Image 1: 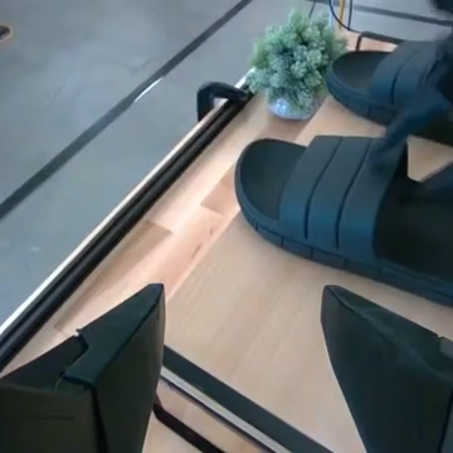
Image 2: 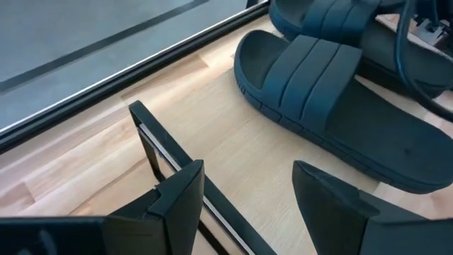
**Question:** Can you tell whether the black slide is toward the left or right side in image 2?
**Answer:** Right.

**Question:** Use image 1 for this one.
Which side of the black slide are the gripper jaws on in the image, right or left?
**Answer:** Left.

